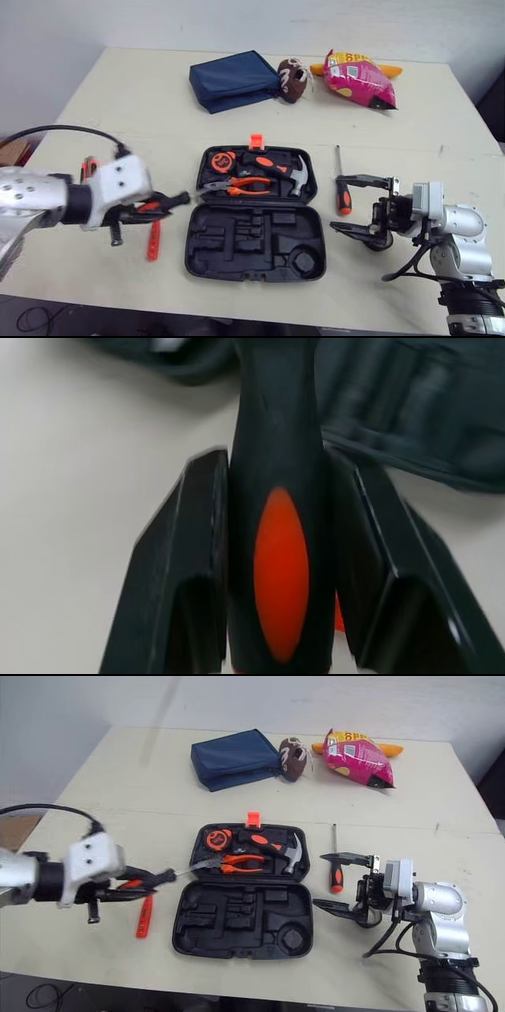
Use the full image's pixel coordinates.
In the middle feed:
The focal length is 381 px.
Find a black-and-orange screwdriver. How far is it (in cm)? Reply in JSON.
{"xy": [280, 530], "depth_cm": 7.1}
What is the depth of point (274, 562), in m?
0.070
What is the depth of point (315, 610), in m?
0.072
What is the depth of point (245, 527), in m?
0.074
